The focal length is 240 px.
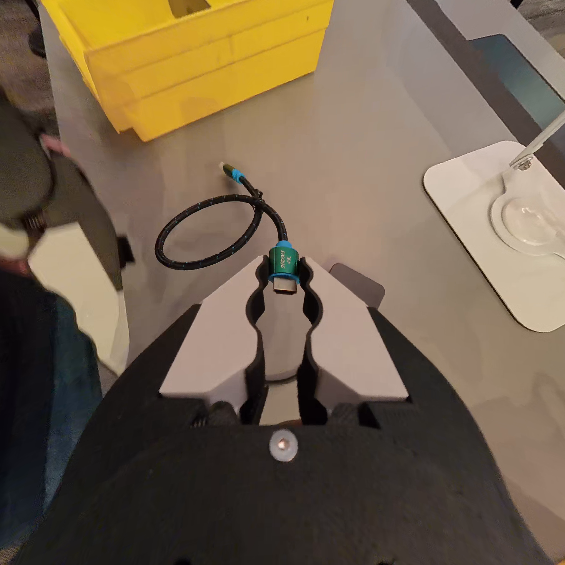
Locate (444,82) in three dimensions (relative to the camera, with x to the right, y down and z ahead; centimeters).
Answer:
(24.3, -30.0, 35.6)

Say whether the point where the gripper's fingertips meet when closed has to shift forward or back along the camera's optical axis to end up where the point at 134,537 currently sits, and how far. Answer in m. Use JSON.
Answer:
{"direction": "back", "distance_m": 0.114}

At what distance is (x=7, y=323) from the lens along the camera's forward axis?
221 millimetres

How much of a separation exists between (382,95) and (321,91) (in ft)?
0.290

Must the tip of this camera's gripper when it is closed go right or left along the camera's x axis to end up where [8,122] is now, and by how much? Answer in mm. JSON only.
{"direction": "left", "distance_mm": 118}

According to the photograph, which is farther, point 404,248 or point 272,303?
point 404,248

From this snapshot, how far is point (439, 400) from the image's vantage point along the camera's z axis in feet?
0.205

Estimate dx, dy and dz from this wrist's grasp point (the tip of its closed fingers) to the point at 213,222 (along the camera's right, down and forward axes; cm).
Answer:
(-8.0, -5.4, 12.0)

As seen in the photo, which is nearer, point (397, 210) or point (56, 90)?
point (397, 210)

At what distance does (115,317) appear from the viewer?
13.9 centimetres

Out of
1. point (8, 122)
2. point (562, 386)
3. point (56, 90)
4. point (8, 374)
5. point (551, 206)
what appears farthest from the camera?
point (56, 90)

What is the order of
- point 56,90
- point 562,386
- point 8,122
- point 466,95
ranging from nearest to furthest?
point 8,122, point 562,386, point 56,90, point 466,95

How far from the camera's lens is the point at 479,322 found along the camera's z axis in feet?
0.831

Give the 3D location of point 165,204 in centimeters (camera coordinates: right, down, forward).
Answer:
(-13.7, -9.1, 27.6)

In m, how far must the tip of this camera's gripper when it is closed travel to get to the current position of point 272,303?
0.104

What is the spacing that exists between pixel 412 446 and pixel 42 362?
1.059 feet

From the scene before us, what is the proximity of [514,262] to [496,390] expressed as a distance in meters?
0.145

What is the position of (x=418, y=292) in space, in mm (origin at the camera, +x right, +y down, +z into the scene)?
(149, 10, 260)

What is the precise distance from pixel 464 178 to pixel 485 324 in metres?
0.184

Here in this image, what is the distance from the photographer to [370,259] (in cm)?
26.9

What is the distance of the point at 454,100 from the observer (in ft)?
1.136

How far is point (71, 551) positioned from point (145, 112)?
348mm

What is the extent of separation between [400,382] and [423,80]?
0.474m

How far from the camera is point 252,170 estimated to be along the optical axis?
29.6cm

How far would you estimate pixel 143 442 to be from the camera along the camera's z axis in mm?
53

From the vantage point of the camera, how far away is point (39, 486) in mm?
221

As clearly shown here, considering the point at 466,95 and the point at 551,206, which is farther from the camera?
the point at 466,95
